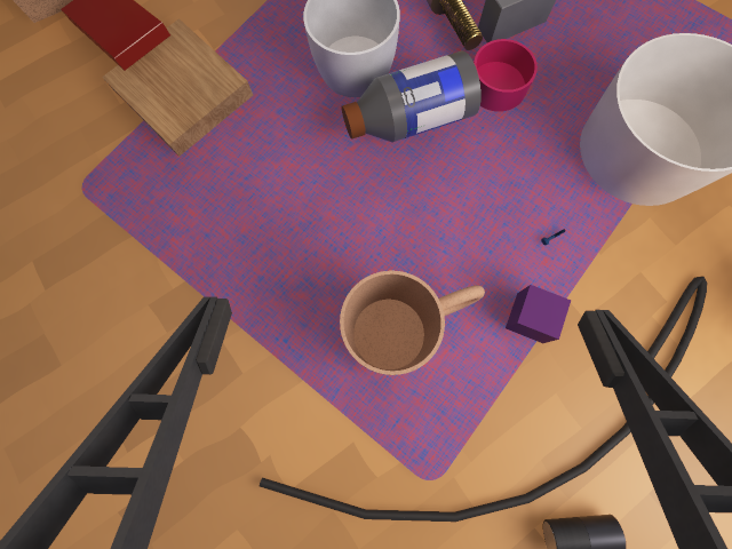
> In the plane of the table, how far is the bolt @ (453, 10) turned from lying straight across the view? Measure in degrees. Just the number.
68
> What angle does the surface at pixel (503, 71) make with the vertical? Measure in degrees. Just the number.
90
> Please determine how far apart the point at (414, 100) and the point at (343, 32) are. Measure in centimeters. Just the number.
13.4
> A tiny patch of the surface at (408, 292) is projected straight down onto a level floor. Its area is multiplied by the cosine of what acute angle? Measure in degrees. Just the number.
87
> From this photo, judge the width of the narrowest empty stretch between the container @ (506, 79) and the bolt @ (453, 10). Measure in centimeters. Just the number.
1.3
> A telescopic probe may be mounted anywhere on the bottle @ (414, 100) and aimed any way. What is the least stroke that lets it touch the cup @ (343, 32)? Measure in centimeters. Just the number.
0.6
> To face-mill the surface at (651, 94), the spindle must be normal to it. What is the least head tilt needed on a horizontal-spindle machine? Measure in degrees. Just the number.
6
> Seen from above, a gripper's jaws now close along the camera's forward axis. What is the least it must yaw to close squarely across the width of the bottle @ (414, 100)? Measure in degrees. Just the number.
19
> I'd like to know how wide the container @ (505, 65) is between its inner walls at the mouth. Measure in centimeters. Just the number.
5.4
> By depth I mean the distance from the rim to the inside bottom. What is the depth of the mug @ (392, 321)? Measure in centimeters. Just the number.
7.3
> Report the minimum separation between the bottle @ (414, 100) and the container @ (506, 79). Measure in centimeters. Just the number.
1.3
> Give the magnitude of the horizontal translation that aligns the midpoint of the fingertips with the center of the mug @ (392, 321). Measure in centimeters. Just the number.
2.8
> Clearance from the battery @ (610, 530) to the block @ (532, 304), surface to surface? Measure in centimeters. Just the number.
13.1
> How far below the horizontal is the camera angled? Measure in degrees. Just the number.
75
